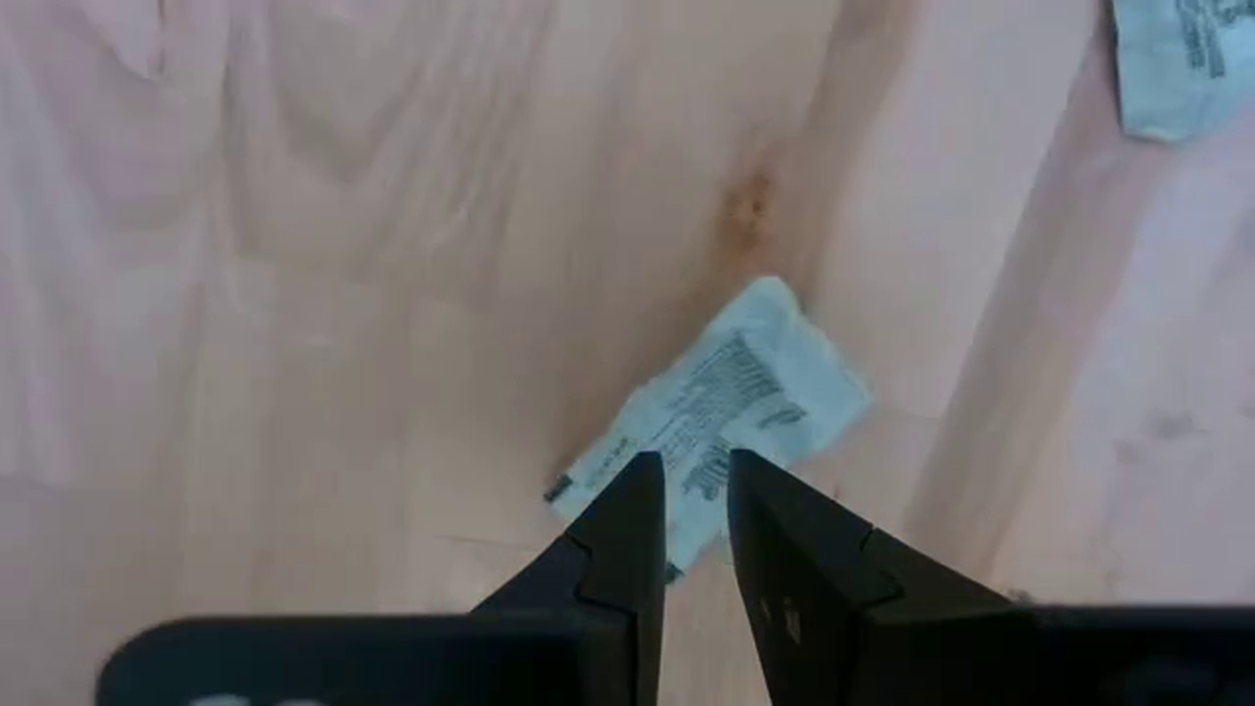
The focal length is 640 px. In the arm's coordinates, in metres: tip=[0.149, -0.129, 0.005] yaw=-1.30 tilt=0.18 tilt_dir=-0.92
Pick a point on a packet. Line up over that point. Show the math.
Packet: pixel (716, 418)
Where the gripper would land: (669, 431)
Offset right in the image ≈ 0.010 m
Offset up in the image ≈ 0.002 m
Image right, in the arm's axes = (cos(yaw), sin(yaw)) = (cos(-1.30), sin(-1.30)) = (0.267, -0.964)
Image up, in the arm's axes = (-sin(yaw), cos(yaw)) = (0.964, 0.267)
Move = offset right × image right + offset up × image up = 0.010 × (0.267, -0.964) + 0.002 × (0.964, 0.267) = (0.005, -0.009) m
New position = tip + move = (0.149, -0.129) + (0.005, -0.009) = (0.154, -0.138) m
Distance to move = √(0.005² + (-0.009)²) = 0.010 m
Lined up before the move (within 0.02 m)? 0.010 < 0.02, so yes
